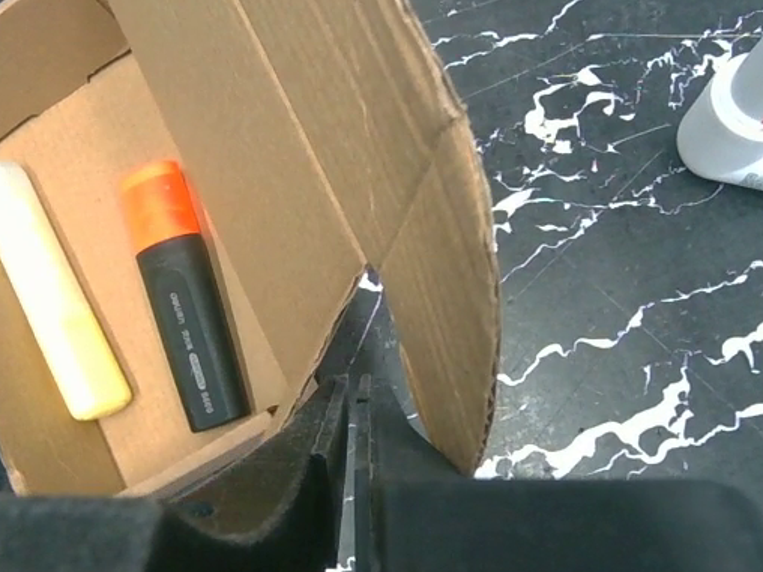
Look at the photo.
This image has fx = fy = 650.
With x increasing rightward, is the step dx from the image centre to the pale yellow handle positive?
no
Suppose two grippers wait at opposite side edges of the image. Which one, left or right, has the shorter reach to the pale yellow handle?
left
